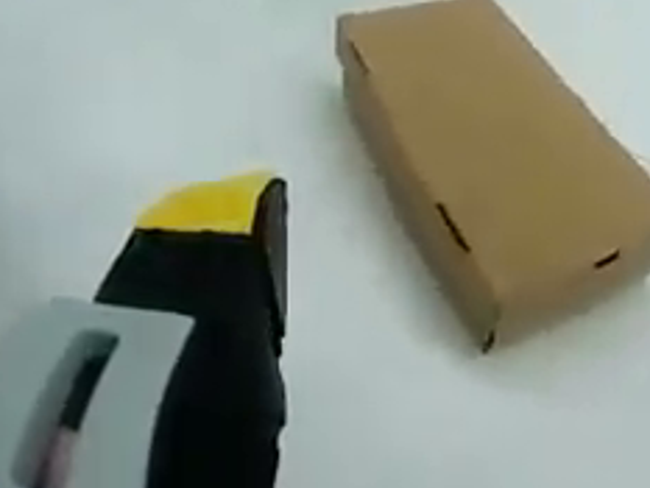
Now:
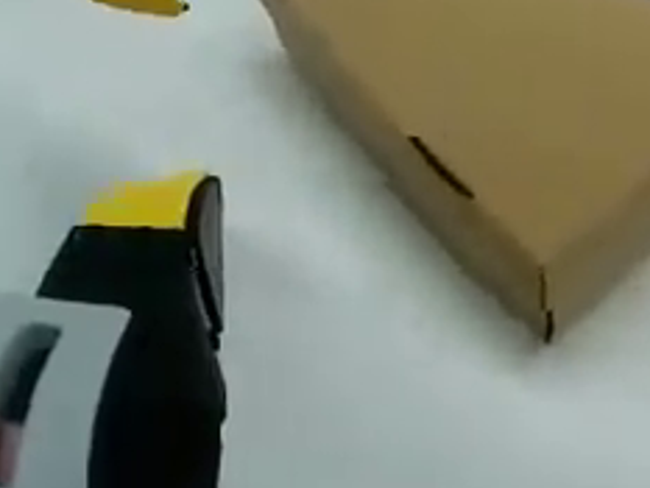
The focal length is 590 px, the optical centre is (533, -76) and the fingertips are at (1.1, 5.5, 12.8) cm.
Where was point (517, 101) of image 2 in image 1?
[509, 197]
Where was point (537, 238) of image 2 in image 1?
[499, 284]
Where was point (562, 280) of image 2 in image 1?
[508, 316]
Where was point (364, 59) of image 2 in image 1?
[412, 138]
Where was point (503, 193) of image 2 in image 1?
[486, 252]
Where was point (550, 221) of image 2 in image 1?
[510, 275]
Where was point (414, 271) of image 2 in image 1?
[401, 278]
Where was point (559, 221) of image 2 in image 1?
[515, 277]
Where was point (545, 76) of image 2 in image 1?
[531, 185]
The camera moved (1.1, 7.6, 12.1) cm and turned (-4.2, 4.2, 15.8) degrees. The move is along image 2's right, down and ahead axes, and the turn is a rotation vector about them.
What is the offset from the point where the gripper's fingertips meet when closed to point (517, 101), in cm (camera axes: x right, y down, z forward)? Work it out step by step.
Same point in image 1: (509, 197)
Lens distortion: too large to triangulate
Depth ~ 24.0 cm
Right of the camera ~ -0.7 cm
Down from the camera ~ 7.5 cm
From the fingertips = (right, down, depth) - fingertips = (-0.7, 7.5, 24.0) - (1.1, 5.5, 12.8) = (-1.8, 2.0, 11.2) cm
Would closing now pinch that exact spot? no
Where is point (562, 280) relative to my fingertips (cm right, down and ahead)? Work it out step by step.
Same point in image 1: (508, 316)
Lens distortion: too large to triangulate
Depth ~ 18.4 cm
Right of the camera ~ 1.0 cm
Down from the camera ~ 12.8 cm
From the fingertips = (right, down, depth) - fingertips = (1.0, 12.8, 18.4) - (1.1, 5.5, 12.8) = (-0.1, 7.3, 5.6) cm
Would closing now pinch that exact spot? no
